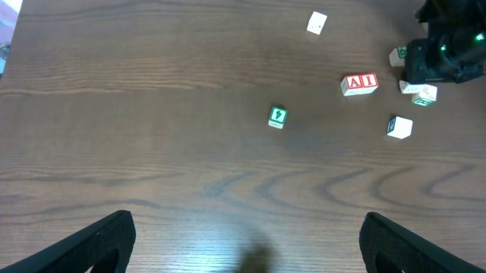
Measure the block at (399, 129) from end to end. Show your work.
Actual size ≈ 3.7 cm
Opposite edges: (398, 137), (401, 118)
Size in pixels = sqrt((401 - 398)^2 + (137 - 118)^2) = 19 px
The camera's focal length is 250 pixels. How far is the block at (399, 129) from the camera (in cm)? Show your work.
Distance from the camera = focal length * actual size / size in pixels = 250 * 3.7 / 19 = 48.7 cm
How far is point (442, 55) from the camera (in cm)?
34.0
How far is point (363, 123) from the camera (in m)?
0.491
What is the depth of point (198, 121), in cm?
50.9
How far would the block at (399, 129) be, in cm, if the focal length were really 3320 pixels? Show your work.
Distance from the camera = focal length * actual size / size in pixels = 3320 * 3.7 / 19 = 646.5 cm
